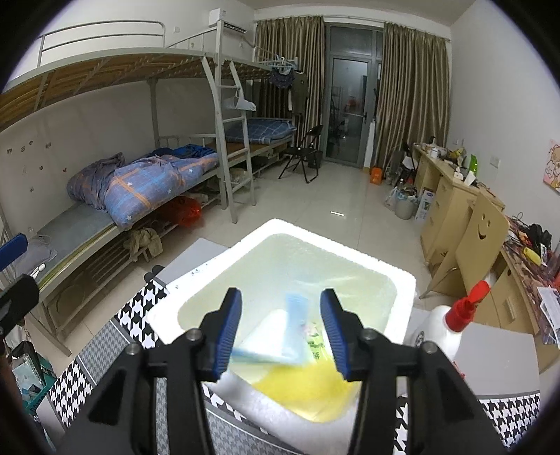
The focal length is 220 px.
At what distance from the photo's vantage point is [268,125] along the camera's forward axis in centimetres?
297.2

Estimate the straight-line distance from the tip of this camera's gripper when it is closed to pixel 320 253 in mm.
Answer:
97

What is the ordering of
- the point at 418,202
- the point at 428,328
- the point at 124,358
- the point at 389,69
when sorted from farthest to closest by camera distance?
1. the point at 389,69
2. the point at 418,202
3. the point at 428,328
4. the point at 124,358

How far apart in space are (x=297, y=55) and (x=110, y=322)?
12.843 ft

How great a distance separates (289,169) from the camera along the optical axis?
10.297ft

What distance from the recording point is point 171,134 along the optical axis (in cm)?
213.7

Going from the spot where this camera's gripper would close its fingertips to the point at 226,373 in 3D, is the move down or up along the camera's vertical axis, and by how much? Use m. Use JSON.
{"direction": "down", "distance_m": 0.046}

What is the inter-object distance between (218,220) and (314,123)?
2.415 m

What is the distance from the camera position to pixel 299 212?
207.8 centimetres

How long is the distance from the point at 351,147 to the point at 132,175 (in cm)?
334.1

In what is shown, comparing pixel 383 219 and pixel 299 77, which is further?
pixel 299 77

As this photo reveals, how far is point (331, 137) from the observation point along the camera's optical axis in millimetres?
3380

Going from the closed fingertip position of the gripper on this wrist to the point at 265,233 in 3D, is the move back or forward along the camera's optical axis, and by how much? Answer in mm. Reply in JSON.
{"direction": "forward", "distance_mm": 99}

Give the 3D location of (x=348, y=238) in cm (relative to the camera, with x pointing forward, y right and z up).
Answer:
(178.1, 57.9, 0.2)

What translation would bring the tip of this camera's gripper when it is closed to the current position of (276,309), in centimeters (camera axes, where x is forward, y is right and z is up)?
(15.0, -0.7, -5.9)

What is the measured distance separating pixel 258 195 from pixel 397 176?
78.05 inches

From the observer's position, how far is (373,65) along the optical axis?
91.97 inches

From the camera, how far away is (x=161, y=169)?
1125 millimetres

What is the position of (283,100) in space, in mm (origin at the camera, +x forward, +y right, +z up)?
(3072, 54, 2304)

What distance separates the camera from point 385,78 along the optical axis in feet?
7.522

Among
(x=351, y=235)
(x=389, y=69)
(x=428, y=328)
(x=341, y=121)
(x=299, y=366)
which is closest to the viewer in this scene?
(x=428, y=328)

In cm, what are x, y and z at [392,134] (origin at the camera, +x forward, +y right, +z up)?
(270.4, 173.7, 160.9)

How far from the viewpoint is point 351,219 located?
202.9 centimetres

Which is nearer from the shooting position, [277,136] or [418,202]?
[418,202]

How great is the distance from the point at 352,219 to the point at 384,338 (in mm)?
2072

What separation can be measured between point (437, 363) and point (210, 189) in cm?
242.2

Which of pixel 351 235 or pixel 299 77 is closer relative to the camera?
pixel 351 235
